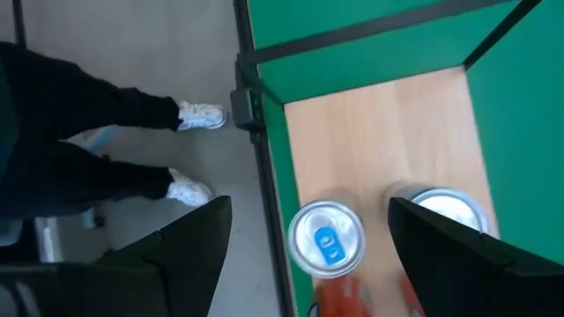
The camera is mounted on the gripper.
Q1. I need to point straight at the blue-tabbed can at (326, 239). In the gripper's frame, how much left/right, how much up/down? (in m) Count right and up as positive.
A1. [0.016, -0.055]

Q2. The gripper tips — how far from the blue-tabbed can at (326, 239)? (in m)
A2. 0.079

